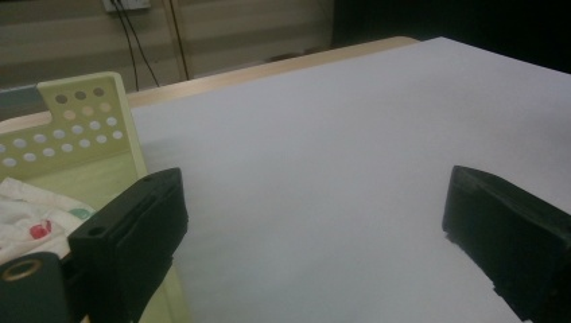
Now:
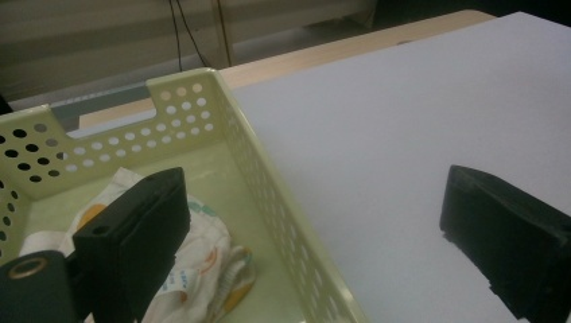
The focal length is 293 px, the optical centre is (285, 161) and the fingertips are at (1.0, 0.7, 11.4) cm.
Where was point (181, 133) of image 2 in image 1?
[84, 141]
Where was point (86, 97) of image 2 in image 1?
out of view
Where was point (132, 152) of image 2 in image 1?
[25, 161]
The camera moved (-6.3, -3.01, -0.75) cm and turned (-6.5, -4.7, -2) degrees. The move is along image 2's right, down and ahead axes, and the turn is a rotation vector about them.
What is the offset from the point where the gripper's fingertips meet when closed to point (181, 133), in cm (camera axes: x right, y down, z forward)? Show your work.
Match in image 1: (84, 141)
Lens distortion: small
With the camera's turn undone = (84, 141) rotated by (6.5, 4.7, 2) degrees = (116, 103)
Disparity in x = 116 − 181 = -65 px
Pixels from centre = 116 − 285 = -169 px
Depth = (focal length × move right − pixels from centre × move ahead) ÷ disparity = (293 × (-6.3) − (-169) × (-0.75)) ÷ (-65) = (-1845.9 − 126.75) ÷ (-65) = -1972.65 ÷ (-65) = 30.3 cm
Right of the camera = (x − centre x) × depth ÷ focal length = (181 − 285) × 30.3 ÷ 293 = -10.8 cm
Down from the camera = (y − centre y) × depth ÷ focal length = (133 − 161) × 30.3 ÷ 293 = -2.9 cm
Offset = (right, down, depth) − fingertips = (-10.8, -2.9, 30.3) − (1.0, 0.7, 11.4) = (-11.8, -3.6, 18.9) cm
Between the fingers? no
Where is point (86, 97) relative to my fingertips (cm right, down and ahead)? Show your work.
Match in image 1: out of view, so can't triangulate
Depth by eye ≈ 25.4 cm
Right of the camera ≈ -17.4 cm
Down from the camera ≈ -5.6 cm
Offset = (right, down, depth) − fingertips = (-17.4, -5.6, 25.4) − (1.0, 0.7, 11.4) = (-18.4, -6.3, 14.0) cm
Between the fingers? no
